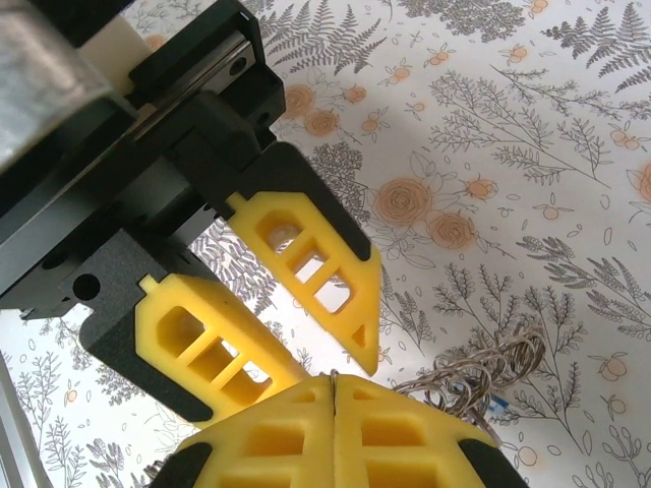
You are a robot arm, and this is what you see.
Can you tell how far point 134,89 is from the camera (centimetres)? 10.4
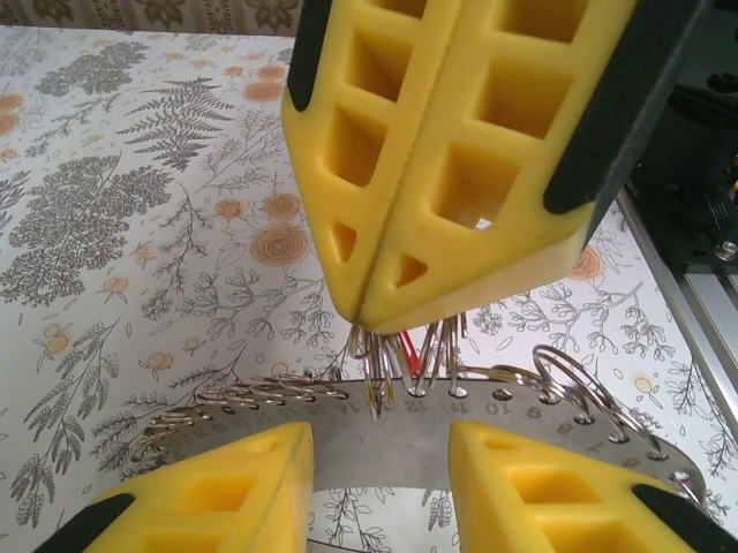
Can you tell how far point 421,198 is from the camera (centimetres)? 6.6
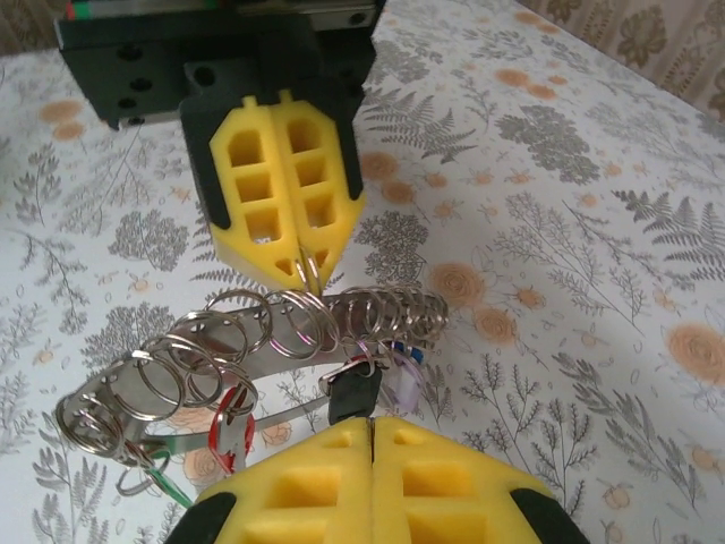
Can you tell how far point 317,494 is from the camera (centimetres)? 7.2
